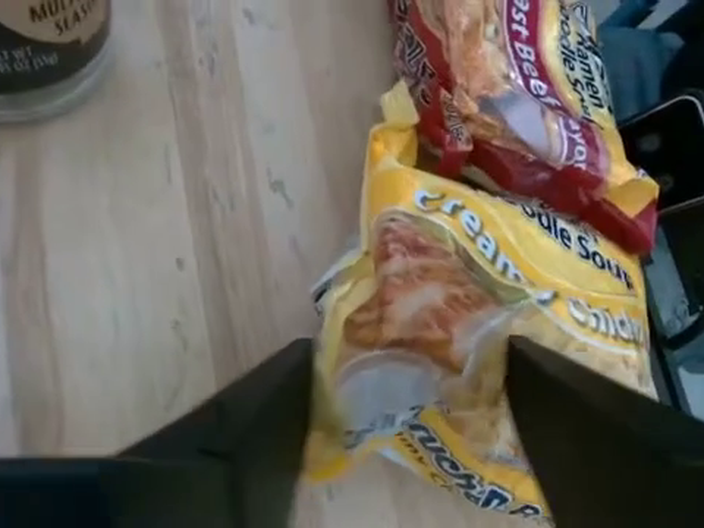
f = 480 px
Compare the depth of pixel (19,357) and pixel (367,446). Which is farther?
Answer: pixel (19,357)
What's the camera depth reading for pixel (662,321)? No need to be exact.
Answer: approximately 22 cm
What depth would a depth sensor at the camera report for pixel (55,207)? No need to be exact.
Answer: approximately 13 cm
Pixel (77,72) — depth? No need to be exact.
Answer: approximately 12 cm
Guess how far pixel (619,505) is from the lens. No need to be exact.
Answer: approximately 7 cm
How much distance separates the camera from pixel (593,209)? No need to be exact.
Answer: approximately 16 cm
